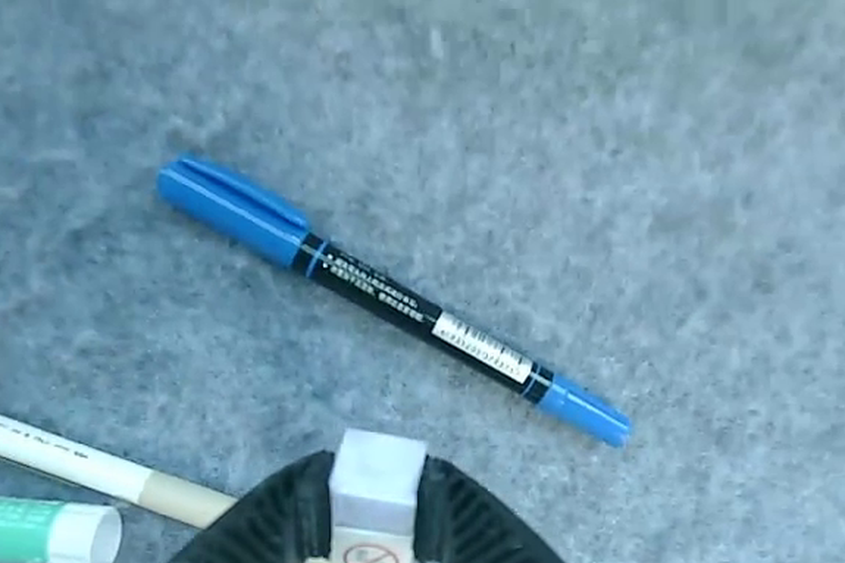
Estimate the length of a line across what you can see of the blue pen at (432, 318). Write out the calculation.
Actual span ≈ 14.2 cm
Endpoints: (165, 167), (629, 430)
Apparent span = √((629 - 165)² + (430 - 167)²) = 533 px
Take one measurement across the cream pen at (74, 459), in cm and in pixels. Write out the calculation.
Actual span ≈ 1.1 cm
Endpoints: (67, 480), (80, 444)
Apparent span = √((80 - 67)² + (480 - 444)²) = 38 px
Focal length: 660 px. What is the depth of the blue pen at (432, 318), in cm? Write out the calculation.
Depth = focal length · actual span / apparent span = 660 · 14.2 / 533 = 17.6 cm
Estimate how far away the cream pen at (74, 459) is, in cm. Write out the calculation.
Depth = focal length · actual span / apparent span = 660 · 1.1 / 38 = 19.1 cm
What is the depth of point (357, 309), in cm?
18.7
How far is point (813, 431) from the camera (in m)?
0.187
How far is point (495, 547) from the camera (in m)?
0.102
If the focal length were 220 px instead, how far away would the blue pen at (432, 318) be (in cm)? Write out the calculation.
Depth = focal length · actual span / apparent span = 220 · 14.2 / 533 = 5.9 cm
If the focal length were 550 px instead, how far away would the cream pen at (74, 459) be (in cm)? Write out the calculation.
Depth = focal length · actual span / apparent span = 550 · 1.1 / 38 = 15.9 cm
